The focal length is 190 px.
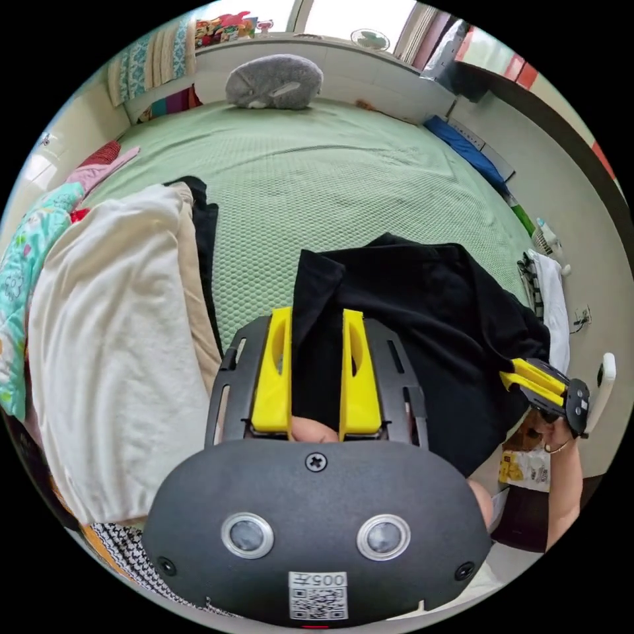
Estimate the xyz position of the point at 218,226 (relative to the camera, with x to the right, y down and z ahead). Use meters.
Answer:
(-0.147, -0.137, 0.225)

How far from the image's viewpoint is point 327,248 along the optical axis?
0.24m

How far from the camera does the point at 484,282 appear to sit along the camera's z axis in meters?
0.22

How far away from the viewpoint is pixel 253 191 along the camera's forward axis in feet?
0.84

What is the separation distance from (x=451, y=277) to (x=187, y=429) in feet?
1.20

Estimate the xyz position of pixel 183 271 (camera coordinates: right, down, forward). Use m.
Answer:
(-0.121, -0.045, 0.136)

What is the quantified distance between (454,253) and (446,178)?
465 millimetres

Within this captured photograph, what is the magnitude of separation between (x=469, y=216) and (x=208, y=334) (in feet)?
2.12

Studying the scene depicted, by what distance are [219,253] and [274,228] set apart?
3.29 inches

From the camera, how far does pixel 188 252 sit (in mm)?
141

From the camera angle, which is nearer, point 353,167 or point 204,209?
point 204,209

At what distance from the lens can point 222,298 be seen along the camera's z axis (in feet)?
0.66

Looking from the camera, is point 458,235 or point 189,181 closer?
point 189,181

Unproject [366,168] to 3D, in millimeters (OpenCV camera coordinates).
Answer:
(108, -358, 338)

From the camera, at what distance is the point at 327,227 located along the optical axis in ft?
0.84

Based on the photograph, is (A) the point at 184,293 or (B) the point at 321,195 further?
(B) the point at 321,195

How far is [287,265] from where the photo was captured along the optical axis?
227 mm

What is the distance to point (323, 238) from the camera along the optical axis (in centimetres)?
24.9

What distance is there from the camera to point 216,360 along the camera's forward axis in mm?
150

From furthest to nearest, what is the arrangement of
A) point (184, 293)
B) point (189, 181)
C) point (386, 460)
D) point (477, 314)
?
1. point (477, 314)
2. point (189, 181)
3. point (184, 293)
4. point (386, 460)

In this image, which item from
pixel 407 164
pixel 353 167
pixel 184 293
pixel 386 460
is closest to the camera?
pixel 386 460

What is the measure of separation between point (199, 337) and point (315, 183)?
0.32 m
